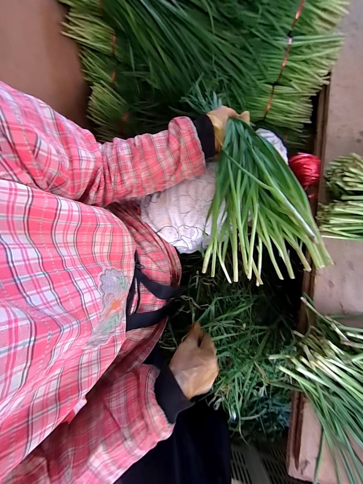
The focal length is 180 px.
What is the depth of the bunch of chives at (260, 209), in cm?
29.3
